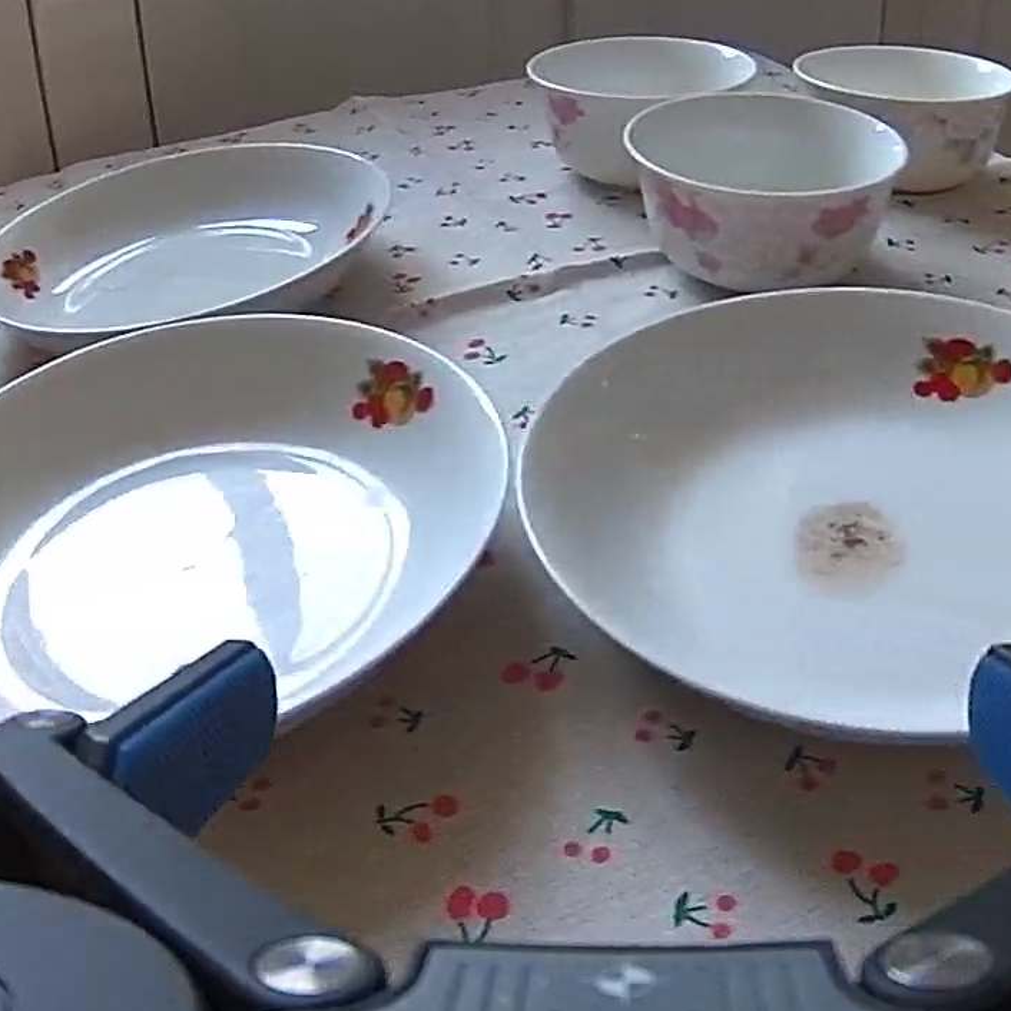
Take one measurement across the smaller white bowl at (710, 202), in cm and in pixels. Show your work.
Physical size ≈ 8.8 cm
Edge pixels: (642, 196), (891, 186)
Size in the image = √((891 - 642)² + (196 - 186)²) = 249 px
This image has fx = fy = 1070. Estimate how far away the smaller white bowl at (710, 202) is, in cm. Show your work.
Depth = focal length · physical size / size in the image = 1070 · 8.8 / 249 = 37.8 cm
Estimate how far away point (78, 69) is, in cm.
72.6
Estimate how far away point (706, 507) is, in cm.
27.9
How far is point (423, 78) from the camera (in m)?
0.879
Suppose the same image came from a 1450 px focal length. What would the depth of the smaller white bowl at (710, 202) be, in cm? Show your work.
Depth = focal length · physical size / size in the image = 1450 · 8.8 / 249 = 51.2 cm
